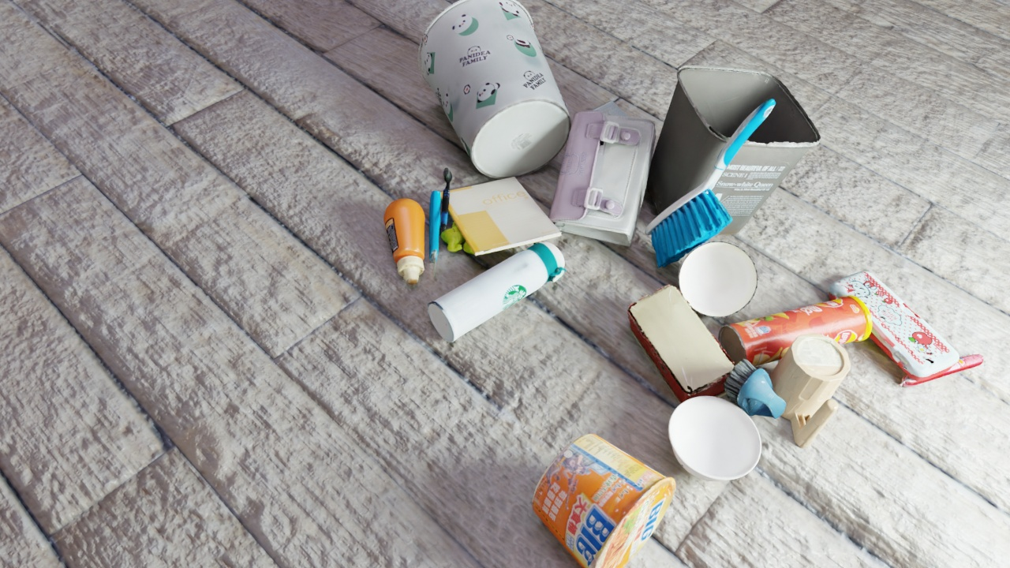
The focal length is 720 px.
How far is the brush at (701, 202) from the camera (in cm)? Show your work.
Edges: (776, 103), (652, 239)
True size across the line of sight ≈ 27.1 cm
Size in the image = sqrt((776 - 652)^2 + (239 - 103)^2) = 184 px
Distance from the camera = focal length * true size / size in the image = 720 * 27.1 / 184 = 106.0 cm
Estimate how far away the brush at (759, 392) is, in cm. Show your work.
Edges: (730, 372), (783, 412)
True size across the line of sight ≈ 8.9 cm
Size in the image = sqrt((783 - 730)^2 + (412 - 372)^2) = 66 px
Distance from the camera = focal length * true size / size in the image = 720 * 8.9 / 66 = 97.1 cm
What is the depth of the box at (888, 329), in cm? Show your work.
Edges: (843, 277), (943, 370)
True size across the line of sight ≈ 20.5 cm
Size in the image = sqrt((943 - 843)^2 + (370 - 277)^2) = 137 px
Distance from the camera = focal length * true size / size in the image = 720 * 20.5 / 137 = 107.7 cm
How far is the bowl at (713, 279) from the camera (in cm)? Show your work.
Edges: (678, 279), (757, 279)
True size across the line of sight ≈ 12.3 cm
Size in the image = 757 - 678 = 79 px
Distance from the camera = focal length * true size / size in the image = 720 * 12.3 / 79 = 112.1 cm
